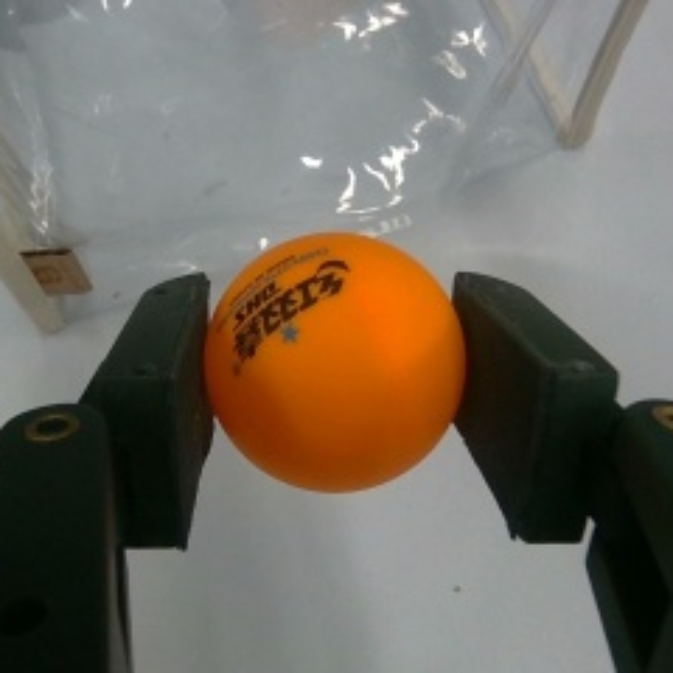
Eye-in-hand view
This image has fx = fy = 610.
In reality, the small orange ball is 4.0 cm wide.
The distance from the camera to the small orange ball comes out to 8.7 cm.
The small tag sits 21.7 cm from the camera.
